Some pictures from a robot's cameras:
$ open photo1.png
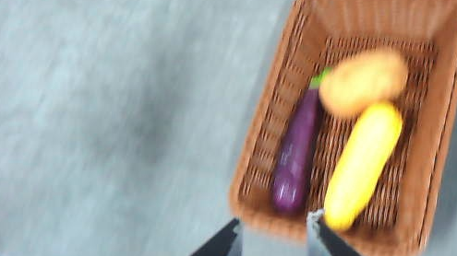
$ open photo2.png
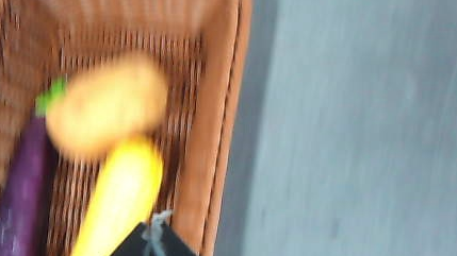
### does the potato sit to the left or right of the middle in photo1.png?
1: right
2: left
1

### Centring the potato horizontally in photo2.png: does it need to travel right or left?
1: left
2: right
2

